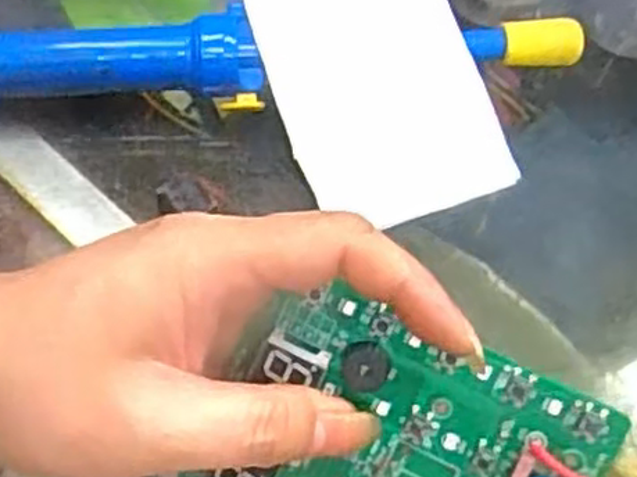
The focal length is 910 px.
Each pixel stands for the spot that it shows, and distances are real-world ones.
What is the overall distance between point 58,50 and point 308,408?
18.6 cm

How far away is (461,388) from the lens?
28.2cm

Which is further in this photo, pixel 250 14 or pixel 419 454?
pixel 250 14

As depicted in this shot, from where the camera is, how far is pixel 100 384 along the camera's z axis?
243mm

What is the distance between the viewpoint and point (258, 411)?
0.837 ft

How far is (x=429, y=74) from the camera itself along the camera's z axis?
0.383m

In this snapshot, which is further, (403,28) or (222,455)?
(403,28)

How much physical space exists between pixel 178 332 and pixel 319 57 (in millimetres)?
173

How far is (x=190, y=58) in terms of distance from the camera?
366 mm

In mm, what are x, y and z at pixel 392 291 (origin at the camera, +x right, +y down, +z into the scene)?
(20, 15, 260)

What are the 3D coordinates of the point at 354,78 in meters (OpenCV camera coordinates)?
(0.015, -0.068, 0.386)

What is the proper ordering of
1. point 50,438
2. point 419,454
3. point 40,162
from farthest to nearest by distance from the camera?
point 40,162 > point 419,454 > point 50,438

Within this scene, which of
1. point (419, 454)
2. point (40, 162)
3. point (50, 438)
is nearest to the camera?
point (50, 438)

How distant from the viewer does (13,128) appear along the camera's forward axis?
370 mm

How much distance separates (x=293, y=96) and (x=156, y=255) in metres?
0.154

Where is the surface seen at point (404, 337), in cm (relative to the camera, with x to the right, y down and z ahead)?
(2.5, 2.9, 28.0)

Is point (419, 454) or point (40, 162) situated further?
point (40, 162)

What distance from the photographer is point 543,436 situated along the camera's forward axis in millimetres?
278

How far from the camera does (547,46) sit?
39.1 cm

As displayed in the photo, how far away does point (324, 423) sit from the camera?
26.5 cm

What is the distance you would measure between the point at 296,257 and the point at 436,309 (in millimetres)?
42

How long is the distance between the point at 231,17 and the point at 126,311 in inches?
6.56

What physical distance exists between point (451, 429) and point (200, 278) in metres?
0.092
